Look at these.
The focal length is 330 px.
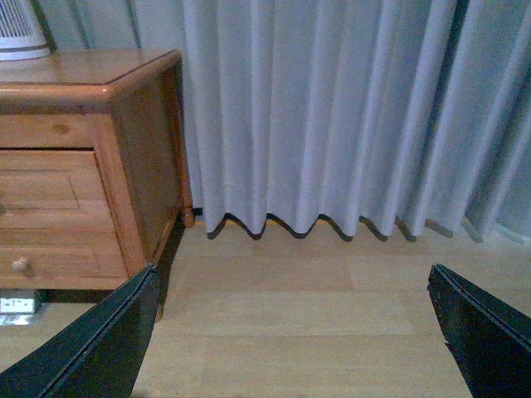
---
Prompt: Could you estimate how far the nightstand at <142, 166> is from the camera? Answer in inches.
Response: Approx. 23.3 inches.

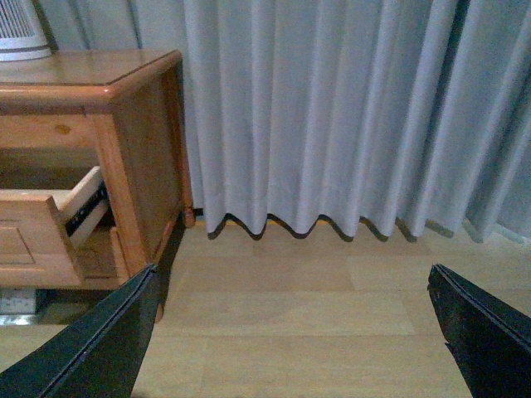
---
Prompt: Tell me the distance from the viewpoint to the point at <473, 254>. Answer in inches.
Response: Approx. 36.1 inches.

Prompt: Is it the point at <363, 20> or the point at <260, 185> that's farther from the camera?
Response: The point at <260, 185>.

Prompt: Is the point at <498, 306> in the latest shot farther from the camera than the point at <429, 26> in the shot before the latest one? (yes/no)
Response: No.

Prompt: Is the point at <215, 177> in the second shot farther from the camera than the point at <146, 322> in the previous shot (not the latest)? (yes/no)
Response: Yes.

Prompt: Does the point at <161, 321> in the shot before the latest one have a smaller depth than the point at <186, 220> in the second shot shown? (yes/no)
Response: Yes.

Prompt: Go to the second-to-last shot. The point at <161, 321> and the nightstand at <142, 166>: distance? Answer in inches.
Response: Approx. 13.9 inches.

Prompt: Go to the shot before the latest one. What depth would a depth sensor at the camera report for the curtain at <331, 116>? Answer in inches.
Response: Approx. 31.8 inches.

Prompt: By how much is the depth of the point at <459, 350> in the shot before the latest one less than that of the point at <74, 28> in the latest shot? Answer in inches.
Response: 26.7 inches.

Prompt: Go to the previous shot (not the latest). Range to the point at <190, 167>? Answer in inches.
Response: Approx. 35.7 inches.

